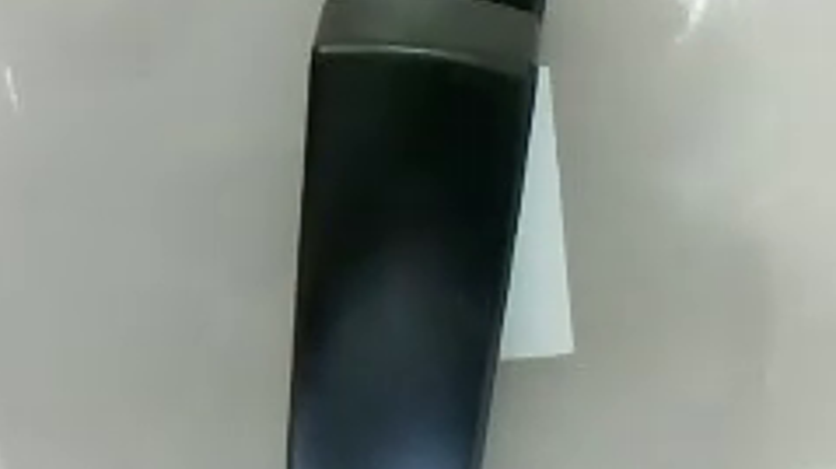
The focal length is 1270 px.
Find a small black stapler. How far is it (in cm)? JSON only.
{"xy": [407, 309], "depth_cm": 16.7}
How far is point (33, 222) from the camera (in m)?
0.221
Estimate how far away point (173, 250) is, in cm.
21.9
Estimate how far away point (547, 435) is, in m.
0.220
